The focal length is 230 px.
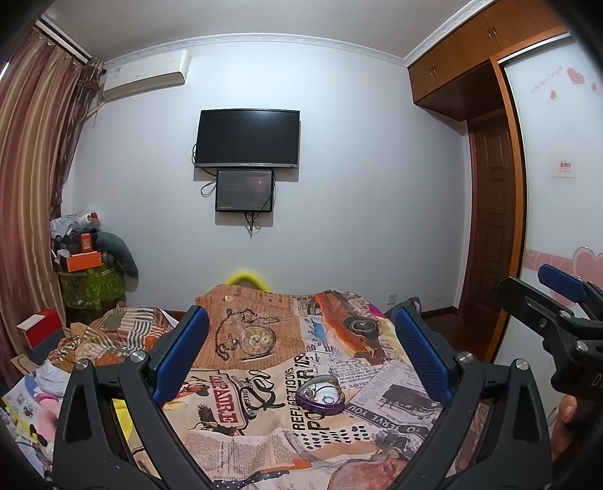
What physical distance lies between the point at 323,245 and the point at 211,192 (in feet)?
2.93

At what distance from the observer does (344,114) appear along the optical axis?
5.244 feet

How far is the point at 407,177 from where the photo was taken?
174.8 cm

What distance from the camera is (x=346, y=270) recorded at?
5.799ft

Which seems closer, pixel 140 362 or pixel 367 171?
pixel 140 362

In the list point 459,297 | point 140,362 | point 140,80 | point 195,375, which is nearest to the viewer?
point 140,362

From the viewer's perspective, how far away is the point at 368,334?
2.771 feet

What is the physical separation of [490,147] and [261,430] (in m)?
2.45

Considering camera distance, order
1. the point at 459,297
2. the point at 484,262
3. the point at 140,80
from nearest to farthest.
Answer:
the point at 140,80, the point at 484,262, the point at 459,297

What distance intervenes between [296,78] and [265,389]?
194.3 centimetres

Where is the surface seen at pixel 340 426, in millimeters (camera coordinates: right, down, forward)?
(72, 345, 330)

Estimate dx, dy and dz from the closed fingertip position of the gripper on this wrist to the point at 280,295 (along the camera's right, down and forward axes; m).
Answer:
(-0.104, 0.213, 0.944)

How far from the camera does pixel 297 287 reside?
67.86 inches

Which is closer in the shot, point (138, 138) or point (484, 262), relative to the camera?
point (138, 138)

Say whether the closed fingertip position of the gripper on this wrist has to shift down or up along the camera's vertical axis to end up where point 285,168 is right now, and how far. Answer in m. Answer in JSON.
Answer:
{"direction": "up", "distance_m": 0.561}

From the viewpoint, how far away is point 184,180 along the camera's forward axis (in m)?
1.48

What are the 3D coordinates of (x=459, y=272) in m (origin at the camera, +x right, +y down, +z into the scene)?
(1.615, 0.304, 1.975)

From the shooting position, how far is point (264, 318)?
32.72 inches

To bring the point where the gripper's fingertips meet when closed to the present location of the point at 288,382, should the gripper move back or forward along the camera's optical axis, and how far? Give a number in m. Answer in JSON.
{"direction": "forward", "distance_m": 0.326}

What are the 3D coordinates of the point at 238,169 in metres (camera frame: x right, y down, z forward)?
(-0.432, -0.494, 1.478)

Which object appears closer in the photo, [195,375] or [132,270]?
[195,375]

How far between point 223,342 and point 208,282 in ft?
3.30

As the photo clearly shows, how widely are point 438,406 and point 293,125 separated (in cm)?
168.4

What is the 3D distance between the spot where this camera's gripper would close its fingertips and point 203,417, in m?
0.40

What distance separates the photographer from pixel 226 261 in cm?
161.1

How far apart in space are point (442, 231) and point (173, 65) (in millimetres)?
2727

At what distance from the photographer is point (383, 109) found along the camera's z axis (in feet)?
5.38
